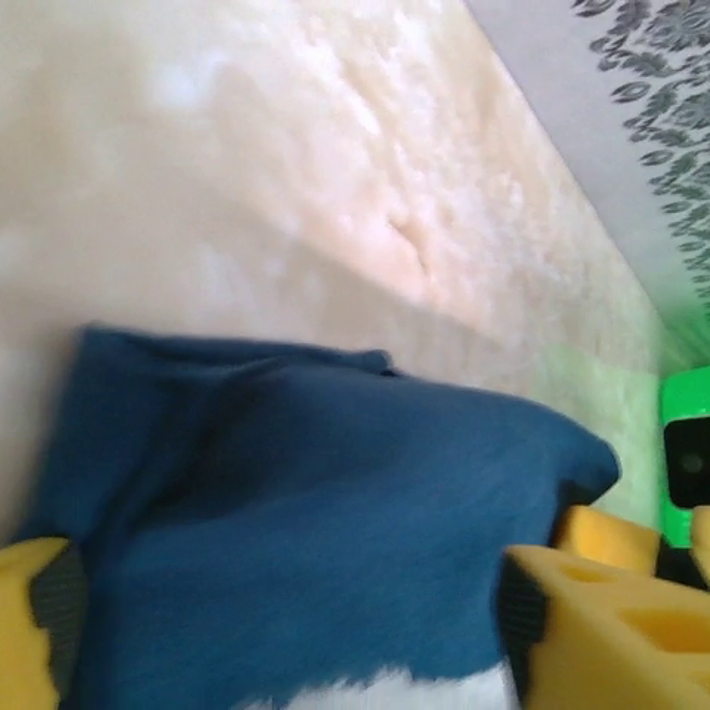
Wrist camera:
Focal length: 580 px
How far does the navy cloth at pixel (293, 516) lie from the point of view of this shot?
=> 0.123 m.
